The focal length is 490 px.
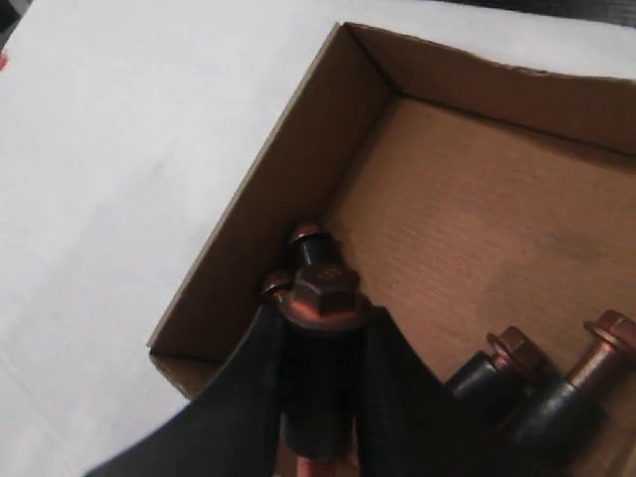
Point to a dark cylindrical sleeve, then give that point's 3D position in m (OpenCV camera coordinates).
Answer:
(319, 383), at (0.000, 0.038, 0.113)

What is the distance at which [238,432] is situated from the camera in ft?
0.255

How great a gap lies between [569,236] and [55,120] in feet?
1.316

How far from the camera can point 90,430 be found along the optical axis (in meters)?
0.260

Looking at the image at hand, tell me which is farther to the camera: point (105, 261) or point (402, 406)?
point (105, 261)

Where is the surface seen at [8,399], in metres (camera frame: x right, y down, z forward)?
(-0.194, 0.114, 0.305)

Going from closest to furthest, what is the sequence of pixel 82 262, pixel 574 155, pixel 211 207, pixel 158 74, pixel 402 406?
pixel 402 406 < pixel 574 155 < pixel 211 207 < pixel 82 262 < pixel 158 74

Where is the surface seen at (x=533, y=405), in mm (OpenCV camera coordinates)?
(66, 58, 152)

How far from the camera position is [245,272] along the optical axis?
20.4cm

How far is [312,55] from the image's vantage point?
0.920 feet

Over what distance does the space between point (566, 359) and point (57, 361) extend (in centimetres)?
27.7

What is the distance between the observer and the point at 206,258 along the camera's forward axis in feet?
0.618

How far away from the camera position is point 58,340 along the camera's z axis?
0.992 ft

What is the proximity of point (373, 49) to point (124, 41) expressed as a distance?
280mm

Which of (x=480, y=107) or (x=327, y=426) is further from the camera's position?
(x=480, y=107)

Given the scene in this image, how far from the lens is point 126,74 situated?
1.245 feet

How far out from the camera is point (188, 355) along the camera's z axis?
19.9 cm

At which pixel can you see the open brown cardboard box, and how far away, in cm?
(269,190), 19.8 cm

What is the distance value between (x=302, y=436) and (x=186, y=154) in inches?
8.87
